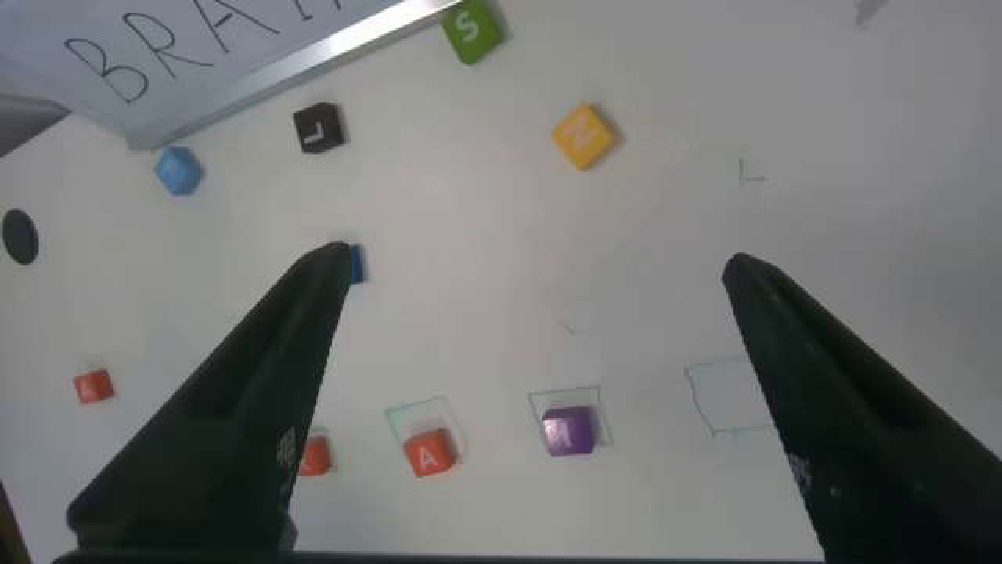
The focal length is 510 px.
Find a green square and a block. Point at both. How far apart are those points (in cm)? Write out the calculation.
Green square: pixel (472, 28), depth ≈ 32.2 cm
Block: pixel (583, 135), depth ≈ 31.2 cm
Gap across the image ≈ 9.9 cm
Depth gap = 32.2 - 31.2 = 1.0 cm
Total distance = sqrt(gap across the image^2 + depth gap^2) = sqrt(9.9^2 + 1.0^2) = 10.0 cm
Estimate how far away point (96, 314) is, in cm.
51.4
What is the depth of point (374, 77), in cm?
36.7
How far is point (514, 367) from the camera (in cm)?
37.0
